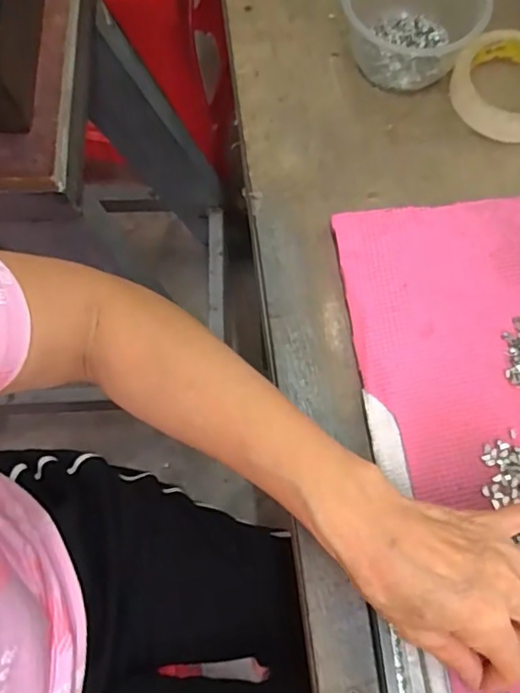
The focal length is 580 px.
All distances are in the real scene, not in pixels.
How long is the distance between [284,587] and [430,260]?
0.352 metres

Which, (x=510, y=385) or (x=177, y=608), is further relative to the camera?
(x=177, y=608)

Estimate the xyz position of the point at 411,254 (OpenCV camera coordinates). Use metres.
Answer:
(0.114, -0.068, 0.428)

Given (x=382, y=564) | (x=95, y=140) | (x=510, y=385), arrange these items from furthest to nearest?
(x=95, y=140)
(x=510, y=385)
(x=382, y=564)

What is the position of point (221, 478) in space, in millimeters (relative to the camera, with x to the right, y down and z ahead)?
(-67, 242, 1059)

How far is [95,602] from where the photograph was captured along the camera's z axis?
1.704 feet

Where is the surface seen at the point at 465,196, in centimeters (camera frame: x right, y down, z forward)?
(16.5, -11.9, 45.7)

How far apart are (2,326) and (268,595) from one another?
1.289 ft

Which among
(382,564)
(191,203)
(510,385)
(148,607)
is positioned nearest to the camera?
(382,564)

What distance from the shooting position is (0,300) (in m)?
0.292

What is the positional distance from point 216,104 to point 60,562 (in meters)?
0.907

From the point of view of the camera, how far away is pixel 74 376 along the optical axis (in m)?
0.374

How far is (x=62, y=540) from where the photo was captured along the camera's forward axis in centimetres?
47.8

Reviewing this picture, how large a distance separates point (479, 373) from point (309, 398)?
0.121 m

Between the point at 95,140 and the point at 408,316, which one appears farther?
the point at 95,140

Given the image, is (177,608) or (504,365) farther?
(177,608)

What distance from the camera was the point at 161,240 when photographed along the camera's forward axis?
4.030 feet

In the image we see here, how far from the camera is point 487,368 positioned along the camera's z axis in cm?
39.9

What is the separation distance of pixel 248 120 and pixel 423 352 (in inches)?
9.36

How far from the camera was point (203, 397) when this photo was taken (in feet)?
1.070

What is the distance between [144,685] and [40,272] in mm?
383

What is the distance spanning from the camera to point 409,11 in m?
0.490

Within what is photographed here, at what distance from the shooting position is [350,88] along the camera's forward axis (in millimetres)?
494
